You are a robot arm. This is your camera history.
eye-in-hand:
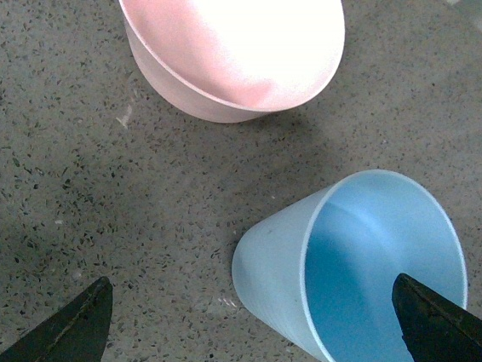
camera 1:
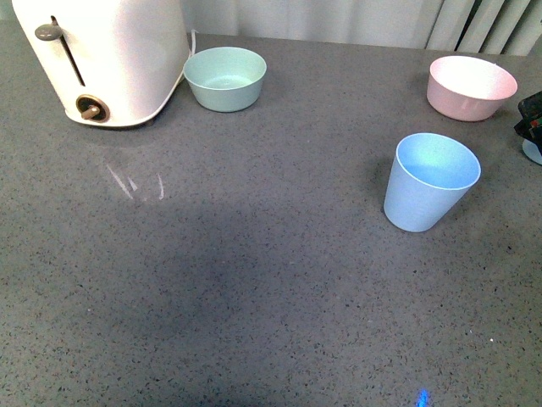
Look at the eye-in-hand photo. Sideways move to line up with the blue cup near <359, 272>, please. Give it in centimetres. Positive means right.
5.7
